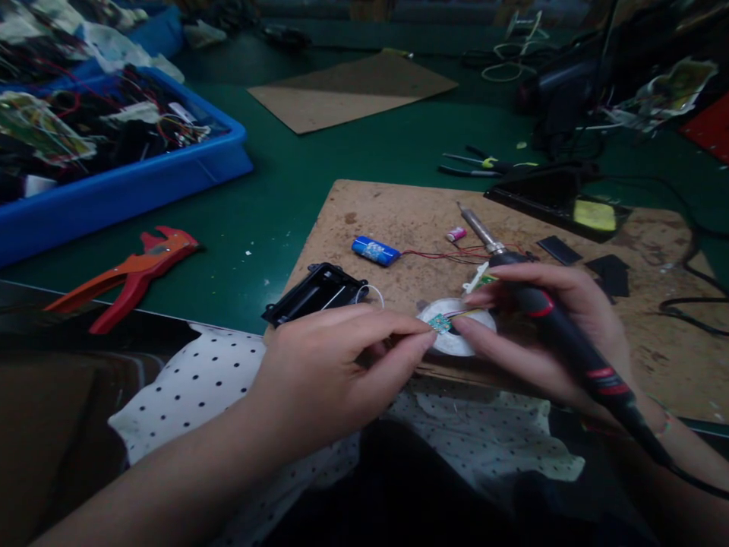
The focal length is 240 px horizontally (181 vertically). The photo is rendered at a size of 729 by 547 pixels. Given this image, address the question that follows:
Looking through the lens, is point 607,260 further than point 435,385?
No

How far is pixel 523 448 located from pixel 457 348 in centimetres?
27.9

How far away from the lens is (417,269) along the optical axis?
0.269 metres

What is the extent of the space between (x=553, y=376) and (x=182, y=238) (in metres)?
0.413

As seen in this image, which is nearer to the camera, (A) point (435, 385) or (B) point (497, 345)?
(B) point (497, 345)

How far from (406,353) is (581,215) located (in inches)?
12.81

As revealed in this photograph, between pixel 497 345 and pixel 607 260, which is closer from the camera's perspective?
pixel 497 345

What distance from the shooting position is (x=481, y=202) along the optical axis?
32.0 cm

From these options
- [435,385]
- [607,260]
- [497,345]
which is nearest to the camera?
[497,345]

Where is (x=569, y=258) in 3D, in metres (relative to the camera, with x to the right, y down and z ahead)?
(0.238, -0.023, 0.269)

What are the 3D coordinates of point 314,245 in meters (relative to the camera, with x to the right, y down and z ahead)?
(-0.062, -0.045, 0.292)

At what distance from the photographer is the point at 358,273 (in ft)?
0.884

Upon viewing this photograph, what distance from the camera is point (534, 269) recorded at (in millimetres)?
137

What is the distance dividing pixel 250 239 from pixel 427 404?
1.343 ft

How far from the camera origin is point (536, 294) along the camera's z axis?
145 millimetres

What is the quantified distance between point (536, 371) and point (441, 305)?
7.9 centimetres

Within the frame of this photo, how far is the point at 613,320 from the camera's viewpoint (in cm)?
13.4

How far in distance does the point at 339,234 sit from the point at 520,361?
246 millimetres

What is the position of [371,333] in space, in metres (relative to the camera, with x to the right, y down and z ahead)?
(0.003, 0.043, 0.125)

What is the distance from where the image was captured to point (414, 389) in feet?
1.229

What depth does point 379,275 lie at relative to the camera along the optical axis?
0.266 metres

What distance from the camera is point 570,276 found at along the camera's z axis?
13.1 cm

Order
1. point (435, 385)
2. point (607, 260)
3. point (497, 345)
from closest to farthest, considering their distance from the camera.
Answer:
1. point (497, 345)
2. point (607, 260)
3. point (435, 385)
